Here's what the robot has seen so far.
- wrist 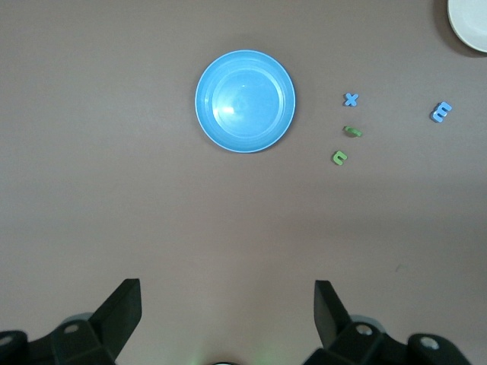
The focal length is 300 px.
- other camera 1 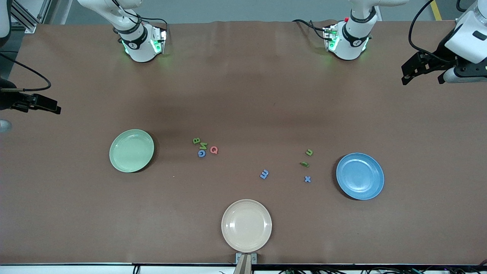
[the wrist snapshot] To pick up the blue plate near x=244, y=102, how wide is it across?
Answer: ~7.9 inches
